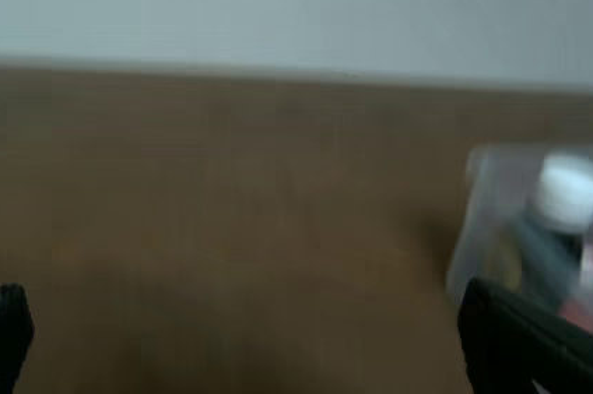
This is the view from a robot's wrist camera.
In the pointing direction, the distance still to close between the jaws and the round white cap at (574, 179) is 5 inches.
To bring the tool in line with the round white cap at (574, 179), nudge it right.
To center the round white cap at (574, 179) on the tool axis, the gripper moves 7 inches right and 2 inches down.
